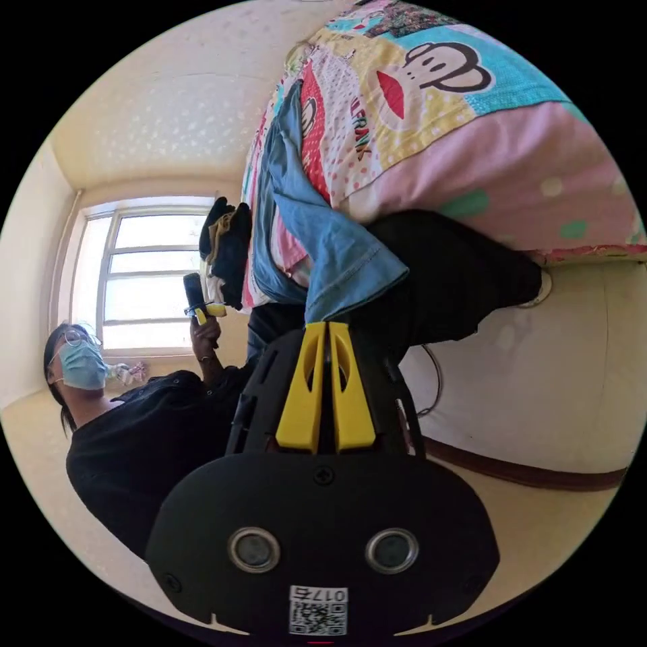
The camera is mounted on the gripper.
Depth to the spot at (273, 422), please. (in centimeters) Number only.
6.4
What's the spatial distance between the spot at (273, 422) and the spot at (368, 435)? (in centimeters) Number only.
3.4
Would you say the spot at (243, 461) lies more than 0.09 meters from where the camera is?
no
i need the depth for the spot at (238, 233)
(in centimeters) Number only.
75.2
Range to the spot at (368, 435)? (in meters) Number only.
0.060
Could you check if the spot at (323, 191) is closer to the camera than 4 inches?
no
